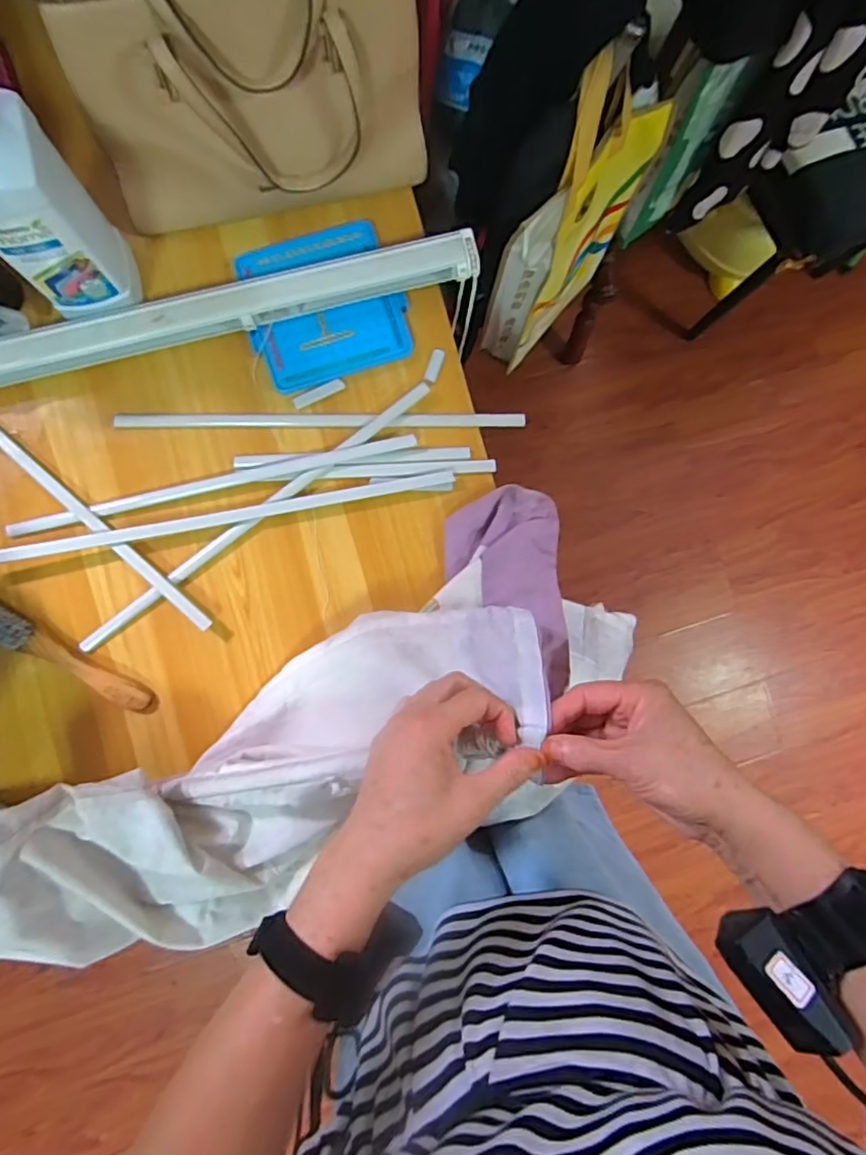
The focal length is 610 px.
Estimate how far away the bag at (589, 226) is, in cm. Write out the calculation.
Opposite edges: (621, 38), (483, 349)
True size ≈ 43.6 cm
Size in the image = sqrt((621 - 483)^2 + (349 - 38)^2) = 340 px
Distance = focal length * true size / size in the image = 610 * 43.6 / 340 = 78.2 cm
